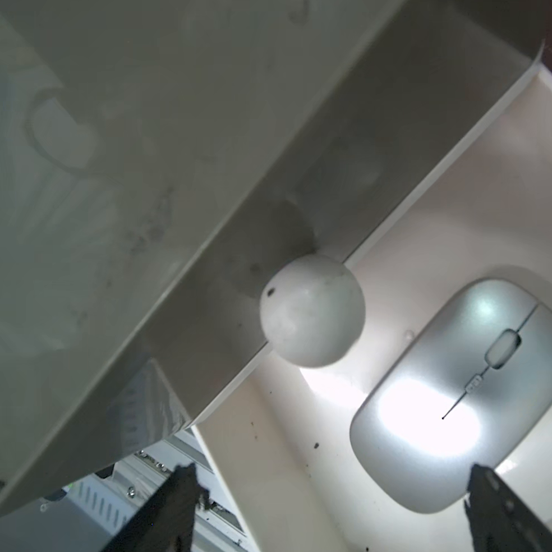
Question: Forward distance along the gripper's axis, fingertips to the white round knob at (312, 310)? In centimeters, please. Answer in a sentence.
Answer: The fingertips would draw level with the white round knob at (312, 310) after a forward move of 1.3 cm.

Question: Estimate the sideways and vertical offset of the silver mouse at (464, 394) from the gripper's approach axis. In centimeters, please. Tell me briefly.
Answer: Go 6.1 cm right and 3.9 cm down.

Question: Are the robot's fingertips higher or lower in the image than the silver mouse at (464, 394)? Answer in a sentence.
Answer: The robot's fingertips are lower in the image.

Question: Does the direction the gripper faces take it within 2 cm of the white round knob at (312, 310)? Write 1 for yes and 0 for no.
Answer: 0

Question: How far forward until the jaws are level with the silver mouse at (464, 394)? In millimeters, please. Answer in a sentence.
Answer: The fingertips would draw level with the silver mouse at (464, 394) after a forward move of 72 mm.

